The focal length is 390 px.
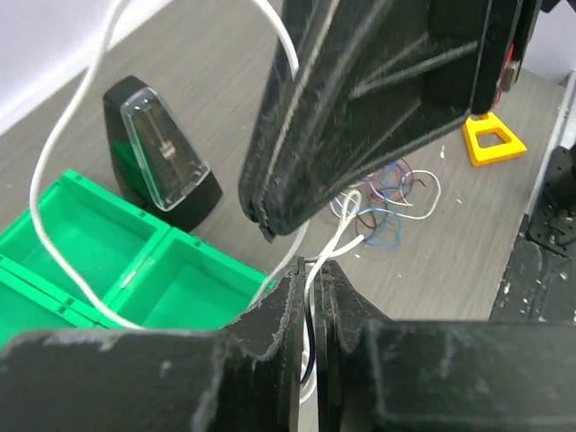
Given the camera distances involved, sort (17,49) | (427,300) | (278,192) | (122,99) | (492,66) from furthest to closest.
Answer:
(17,49)
(427,300)
(122,99)
(492,66)
(278,192)

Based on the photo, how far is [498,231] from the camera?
1.796ft

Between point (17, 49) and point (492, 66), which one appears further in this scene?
point (17, 49)

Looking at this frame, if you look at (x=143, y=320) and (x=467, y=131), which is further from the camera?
(x=467, y=131)

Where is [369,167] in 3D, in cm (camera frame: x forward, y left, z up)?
(10.9, -2.3, 1.4)

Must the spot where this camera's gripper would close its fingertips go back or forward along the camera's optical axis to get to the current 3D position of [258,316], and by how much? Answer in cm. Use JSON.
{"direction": "back", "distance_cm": 6.1}

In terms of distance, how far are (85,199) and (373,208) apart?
37.6 cm

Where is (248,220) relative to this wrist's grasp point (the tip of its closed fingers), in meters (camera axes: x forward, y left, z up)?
(0.385, 0.062, 0.012)

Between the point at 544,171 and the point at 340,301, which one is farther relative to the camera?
the point at 544,171

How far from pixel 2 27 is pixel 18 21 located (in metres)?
0.023

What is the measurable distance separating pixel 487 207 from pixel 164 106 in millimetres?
466

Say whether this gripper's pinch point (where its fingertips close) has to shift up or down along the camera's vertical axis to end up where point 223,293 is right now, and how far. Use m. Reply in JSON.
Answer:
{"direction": "down", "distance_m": 0.077}

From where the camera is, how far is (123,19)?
0.690 metres

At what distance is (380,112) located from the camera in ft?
0.349

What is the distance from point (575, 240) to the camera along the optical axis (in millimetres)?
538

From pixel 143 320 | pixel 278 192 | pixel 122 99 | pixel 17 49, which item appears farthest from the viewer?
pixel 17 49

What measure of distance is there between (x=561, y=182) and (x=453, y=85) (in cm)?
55.6

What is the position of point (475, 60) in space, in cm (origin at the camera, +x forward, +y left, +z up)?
(11.0, -5.6, 4.6)

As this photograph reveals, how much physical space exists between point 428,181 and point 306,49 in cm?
53.4

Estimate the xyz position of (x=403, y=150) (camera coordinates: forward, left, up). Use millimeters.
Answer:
(114, -35, 20)

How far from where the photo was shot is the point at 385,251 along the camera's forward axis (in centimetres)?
52.5

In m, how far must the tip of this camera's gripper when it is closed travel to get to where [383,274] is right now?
0.385

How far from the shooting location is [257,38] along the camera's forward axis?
2.268ft

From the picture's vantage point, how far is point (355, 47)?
85 millimetres

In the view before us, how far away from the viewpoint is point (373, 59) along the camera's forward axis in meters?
0.094

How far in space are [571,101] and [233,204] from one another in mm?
645

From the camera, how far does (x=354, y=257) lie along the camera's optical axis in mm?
519
